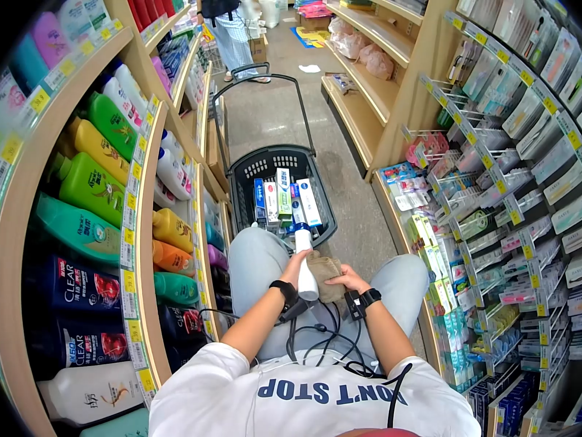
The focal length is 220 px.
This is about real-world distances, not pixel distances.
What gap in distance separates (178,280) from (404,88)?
0.982m

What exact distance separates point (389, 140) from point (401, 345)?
907 millimetres

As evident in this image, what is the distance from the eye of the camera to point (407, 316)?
17.71 inches

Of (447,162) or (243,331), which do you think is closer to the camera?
(243,331)

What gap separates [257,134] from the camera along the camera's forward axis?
1511 millimetres

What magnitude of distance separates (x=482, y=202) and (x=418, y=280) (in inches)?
18.86

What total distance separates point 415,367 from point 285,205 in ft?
2.318

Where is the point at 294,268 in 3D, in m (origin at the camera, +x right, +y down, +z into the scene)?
(0.007, 0.119, 0.524)

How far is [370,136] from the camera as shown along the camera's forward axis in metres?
1.250

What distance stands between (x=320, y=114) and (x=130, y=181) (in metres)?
1.479

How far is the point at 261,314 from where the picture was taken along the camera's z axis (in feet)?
1.377

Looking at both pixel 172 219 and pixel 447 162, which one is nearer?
pixel 172 219

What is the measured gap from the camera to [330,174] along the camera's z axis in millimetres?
1326

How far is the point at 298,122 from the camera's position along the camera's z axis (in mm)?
1532

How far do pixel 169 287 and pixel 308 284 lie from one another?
33.6cm

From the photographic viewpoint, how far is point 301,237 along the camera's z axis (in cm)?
60.8

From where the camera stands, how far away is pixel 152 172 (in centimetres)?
42.2

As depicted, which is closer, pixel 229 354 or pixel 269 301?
pixel 229 354

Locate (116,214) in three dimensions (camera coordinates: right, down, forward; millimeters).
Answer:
(-301, -11, 297)

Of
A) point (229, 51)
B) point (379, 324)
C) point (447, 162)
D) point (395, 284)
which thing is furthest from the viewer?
point (229, 51)

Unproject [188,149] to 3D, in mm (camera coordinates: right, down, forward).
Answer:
(-396, -264, 764)

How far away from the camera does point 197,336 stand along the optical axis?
1.564ft

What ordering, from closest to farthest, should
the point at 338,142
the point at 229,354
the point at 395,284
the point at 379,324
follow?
the point at 229,354 → the point at 379,324 → the point at 395,284 → the point at 338,142
